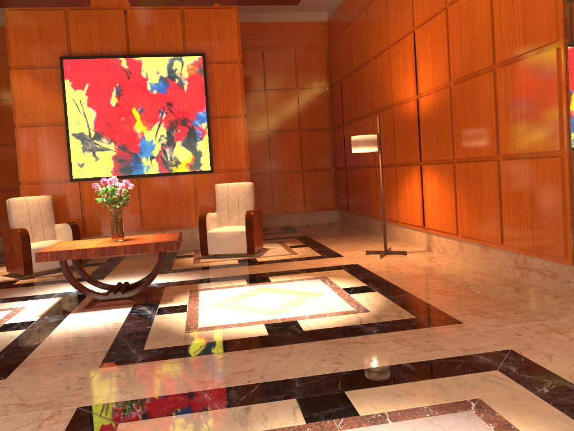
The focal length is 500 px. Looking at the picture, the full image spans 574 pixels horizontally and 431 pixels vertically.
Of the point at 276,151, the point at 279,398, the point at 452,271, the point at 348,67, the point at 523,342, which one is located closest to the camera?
the point at 279,398

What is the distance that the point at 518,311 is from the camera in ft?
11.3

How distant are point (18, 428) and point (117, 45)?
593 cm

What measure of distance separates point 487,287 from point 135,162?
502 centimetres

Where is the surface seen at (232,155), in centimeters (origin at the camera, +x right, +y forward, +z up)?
(-81, 740, 59)

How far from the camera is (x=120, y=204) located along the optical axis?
452 cm

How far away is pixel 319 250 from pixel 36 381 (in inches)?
170

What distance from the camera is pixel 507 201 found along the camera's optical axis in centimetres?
435

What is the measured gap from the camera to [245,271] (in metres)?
5.48

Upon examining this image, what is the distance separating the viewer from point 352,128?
8.61 meters

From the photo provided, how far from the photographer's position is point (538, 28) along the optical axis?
3794 mm

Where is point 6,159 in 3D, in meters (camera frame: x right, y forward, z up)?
(-5.03, 8.91, 0.65)

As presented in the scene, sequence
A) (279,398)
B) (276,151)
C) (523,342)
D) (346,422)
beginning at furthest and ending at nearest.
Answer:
(276,151) > (523,342) > (279,398) > (346,422)

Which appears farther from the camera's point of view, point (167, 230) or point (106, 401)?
point (167, 230)

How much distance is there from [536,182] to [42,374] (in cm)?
374

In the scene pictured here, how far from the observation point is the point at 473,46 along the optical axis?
185 inches

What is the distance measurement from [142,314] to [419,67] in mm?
4129

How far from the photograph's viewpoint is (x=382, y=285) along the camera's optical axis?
4.43m

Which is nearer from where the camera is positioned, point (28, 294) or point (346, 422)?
point (346, 422)

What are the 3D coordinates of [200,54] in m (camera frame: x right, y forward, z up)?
(-1.26, 7.21, 2.04)

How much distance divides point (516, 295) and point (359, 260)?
83.3 inches

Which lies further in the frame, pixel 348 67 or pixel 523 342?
pixel 348 67

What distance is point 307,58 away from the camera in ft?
32.0
